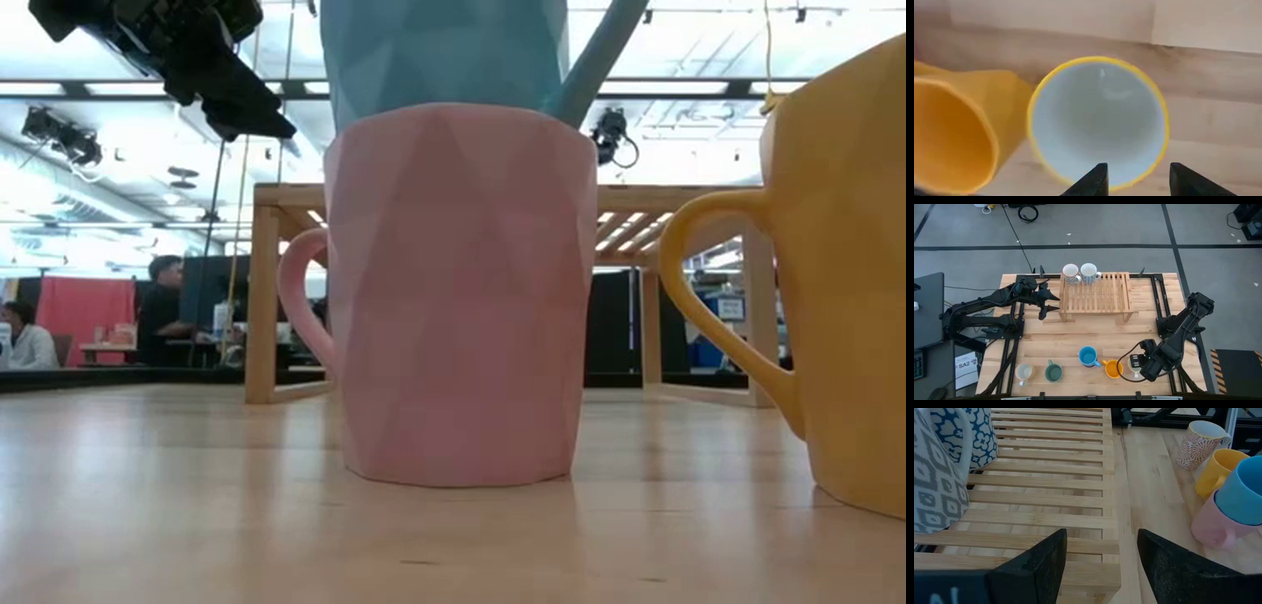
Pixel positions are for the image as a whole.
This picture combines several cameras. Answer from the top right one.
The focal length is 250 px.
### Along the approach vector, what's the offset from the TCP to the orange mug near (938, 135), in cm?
7.6cm forward.

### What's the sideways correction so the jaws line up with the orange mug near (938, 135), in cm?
My estimate is 14.7cm left.

